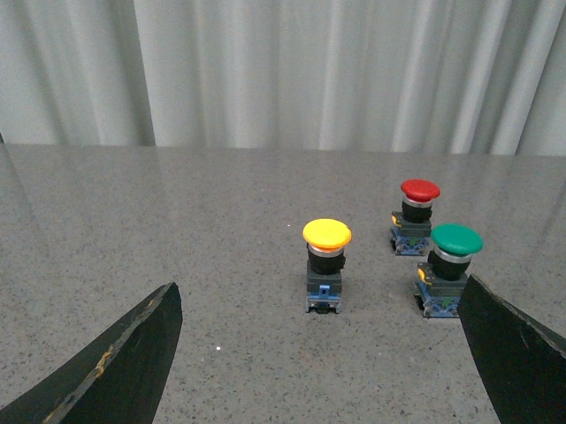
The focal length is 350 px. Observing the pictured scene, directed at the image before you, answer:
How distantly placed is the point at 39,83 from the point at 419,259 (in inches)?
27.72

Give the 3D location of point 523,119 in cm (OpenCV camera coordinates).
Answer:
(44.9, -18.2, 65.2)

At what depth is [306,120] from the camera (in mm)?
663

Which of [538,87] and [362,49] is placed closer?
[362,49]

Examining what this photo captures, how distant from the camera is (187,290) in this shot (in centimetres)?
32.9

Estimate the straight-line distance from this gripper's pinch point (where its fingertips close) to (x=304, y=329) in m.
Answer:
0.202

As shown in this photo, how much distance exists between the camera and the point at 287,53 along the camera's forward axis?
0.614m

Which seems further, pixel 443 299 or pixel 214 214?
pixel 214 214

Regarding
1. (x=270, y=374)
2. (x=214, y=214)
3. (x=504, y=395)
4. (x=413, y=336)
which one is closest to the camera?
(x=504, y=395)

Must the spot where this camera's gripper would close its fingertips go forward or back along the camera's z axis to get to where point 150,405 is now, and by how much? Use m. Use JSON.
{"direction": "back", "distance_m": 0.019}

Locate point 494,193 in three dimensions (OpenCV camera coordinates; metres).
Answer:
(0.318, -0.036, 0.525)

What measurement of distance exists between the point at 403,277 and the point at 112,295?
10.89 inches

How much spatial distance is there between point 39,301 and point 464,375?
1.167 feet

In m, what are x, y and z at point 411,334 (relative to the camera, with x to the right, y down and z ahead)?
(0.105, 0.095, 0.286)

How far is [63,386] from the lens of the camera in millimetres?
62

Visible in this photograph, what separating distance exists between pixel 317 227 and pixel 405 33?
469mm

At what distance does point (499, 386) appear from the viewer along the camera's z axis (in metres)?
0.084

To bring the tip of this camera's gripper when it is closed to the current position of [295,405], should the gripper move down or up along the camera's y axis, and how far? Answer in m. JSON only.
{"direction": "down", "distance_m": 0.106}

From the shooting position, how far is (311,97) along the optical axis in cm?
63.8

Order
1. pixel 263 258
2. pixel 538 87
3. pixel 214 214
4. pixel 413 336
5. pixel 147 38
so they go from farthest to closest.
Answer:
1. pixel 538 87
2. pixel 147 38
3. pixel 214 214
4. pixel 263 258
5. pixel 413 336

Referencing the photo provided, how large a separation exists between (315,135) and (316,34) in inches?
6.82

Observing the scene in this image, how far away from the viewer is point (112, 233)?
41.1cm

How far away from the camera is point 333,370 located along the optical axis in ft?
0.836

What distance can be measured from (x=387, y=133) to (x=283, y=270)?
1.414 ft

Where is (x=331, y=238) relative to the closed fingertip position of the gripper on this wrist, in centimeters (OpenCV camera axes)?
(2.7, -0.2, 17.2)

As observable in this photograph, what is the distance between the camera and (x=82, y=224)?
42.8cm

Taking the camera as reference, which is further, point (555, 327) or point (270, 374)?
point (555, 327)
